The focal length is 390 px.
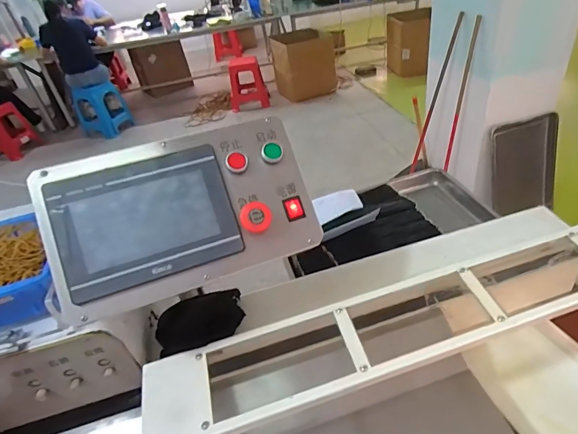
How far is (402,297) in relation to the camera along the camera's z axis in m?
0.624

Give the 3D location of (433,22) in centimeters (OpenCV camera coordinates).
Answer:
(78.2, -105.1, 204.1)

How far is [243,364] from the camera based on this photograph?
0.641m

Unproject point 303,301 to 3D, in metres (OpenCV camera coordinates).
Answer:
(0.028, 0.150, 0.691)

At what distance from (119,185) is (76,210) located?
0.055 m

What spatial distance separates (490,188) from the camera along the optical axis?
1990mm

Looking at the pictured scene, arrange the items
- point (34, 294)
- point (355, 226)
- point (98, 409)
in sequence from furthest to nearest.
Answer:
point (355, 226), point (98, 409), point (34, 294)

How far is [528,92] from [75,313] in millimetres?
2053

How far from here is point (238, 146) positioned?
0.545 metres

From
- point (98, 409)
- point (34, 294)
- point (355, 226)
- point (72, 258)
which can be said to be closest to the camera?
point (72, 258)

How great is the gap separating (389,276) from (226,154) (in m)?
0.376

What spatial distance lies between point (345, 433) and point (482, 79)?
5.646 feet

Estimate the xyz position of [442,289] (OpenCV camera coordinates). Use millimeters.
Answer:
(253, 120, 620)

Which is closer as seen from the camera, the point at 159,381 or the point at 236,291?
the point at 159,381

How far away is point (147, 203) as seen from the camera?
19.89 inches

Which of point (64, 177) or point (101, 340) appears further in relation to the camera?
point (101, 340)

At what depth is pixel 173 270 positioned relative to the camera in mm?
495

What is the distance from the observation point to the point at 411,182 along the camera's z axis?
126.3 cm

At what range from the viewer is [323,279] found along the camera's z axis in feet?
2.336

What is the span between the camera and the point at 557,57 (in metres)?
1.715

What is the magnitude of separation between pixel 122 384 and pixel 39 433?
156mm

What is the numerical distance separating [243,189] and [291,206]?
0.068m

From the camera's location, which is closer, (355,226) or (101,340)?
(101,340)
